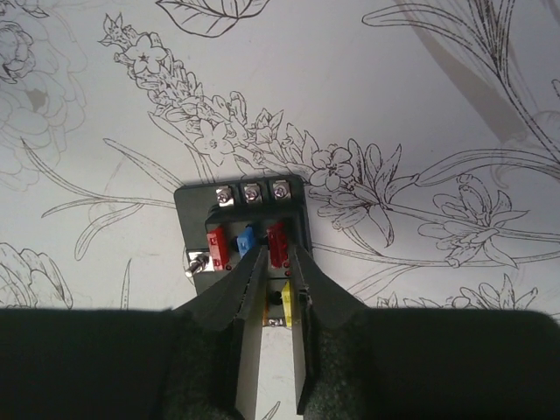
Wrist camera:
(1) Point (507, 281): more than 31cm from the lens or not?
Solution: No.
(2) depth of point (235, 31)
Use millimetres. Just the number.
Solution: 159
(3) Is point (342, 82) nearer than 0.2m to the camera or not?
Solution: Yes.
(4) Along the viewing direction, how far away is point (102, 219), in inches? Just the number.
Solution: 8.1
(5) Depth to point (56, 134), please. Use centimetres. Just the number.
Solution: 19.5
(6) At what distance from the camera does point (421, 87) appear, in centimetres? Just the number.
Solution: 15.0
